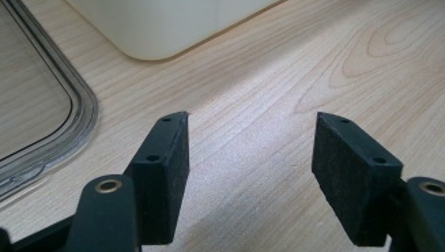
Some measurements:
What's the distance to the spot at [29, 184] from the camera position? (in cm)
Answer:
12.9
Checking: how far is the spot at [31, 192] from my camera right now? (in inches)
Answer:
5.0
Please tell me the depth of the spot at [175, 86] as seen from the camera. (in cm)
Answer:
16.9
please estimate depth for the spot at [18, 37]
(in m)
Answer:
0.190
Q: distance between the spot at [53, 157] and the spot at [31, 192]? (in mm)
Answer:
17
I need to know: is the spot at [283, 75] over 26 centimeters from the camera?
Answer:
No.
